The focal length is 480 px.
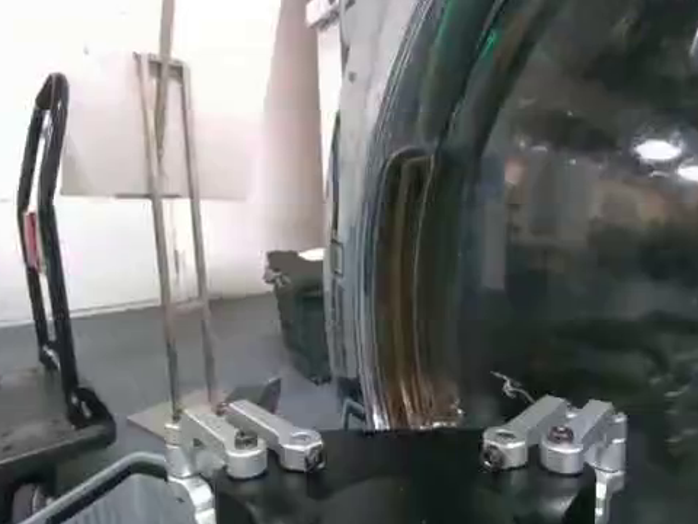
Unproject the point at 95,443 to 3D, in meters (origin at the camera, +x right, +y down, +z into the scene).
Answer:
(-0.482, 0.344, 0.920)

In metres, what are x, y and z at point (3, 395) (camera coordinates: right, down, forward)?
(-0.807, 0.311, 1.140)

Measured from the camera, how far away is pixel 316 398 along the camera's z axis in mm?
1476

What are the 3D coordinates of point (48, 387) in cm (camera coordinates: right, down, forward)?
(-72.3, 30.3, 117.3)

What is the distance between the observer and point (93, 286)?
8.963 ft

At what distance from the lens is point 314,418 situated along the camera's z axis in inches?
53.04

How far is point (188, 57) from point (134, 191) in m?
0.407

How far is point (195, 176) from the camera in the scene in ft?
4.776

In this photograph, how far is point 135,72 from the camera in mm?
1250

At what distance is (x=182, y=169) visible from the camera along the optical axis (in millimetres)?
1427

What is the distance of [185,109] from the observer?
138.8 cm

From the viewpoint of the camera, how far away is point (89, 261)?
271.3cm

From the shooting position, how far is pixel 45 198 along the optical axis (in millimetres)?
884
